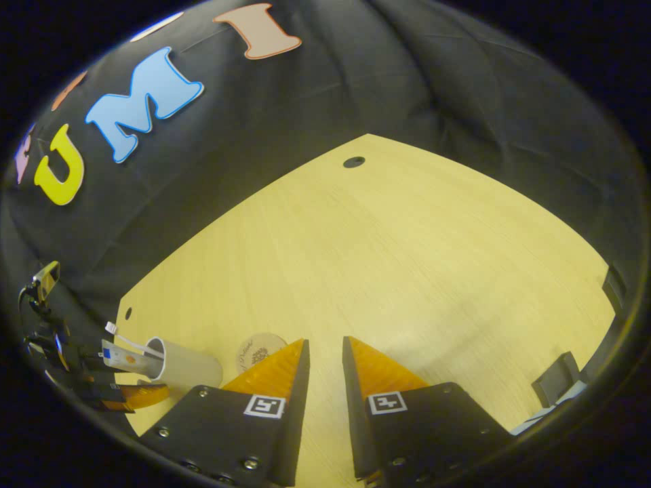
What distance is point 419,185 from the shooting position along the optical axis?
1.085 ft

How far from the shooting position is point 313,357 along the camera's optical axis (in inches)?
7.82

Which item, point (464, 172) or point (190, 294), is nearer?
point (464, 172)

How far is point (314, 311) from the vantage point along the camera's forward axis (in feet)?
0.79

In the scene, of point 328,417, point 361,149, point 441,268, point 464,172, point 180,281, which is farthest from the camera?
point 361,149

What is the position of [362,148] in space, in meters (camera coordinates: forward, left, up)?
(0.523, -0.096, 0.279)

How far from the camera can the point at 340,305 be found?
236 millimetres

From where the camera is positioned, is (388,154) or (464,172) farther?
(388,154)

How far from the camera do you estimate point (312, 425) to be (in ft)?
0.46

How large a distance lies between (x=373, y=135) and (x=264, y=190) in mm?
356

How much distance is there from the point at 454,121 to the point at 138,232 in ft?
3.50

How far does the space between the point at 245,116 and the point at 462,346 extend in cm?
64.9

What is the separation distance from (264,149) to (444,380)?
0.64 meters

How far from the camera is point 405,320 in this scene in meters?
0.20

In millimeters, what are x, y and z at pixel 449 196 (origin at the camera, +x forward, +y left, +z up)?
(287, -181, 82)

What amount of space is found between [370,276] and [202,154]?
1.787 feet

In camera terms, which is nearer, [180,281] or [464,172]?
[464,172]

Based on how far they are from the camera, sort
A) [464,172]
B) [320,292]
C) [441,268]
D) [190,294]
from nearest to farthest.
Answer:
[441,268]
[320,292]
[464,172]
[190,294]

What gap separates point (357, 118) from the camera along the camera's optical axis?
0.55 metres

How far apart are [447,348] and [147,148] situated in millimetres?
756

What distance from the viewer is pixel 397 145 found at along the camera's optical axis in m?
0.47

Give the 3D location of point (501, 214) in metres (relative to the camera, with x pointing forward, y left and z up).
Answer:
(0.226, -0.232, 0.051)

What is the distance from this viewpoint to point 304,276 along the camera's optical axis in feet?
0.94
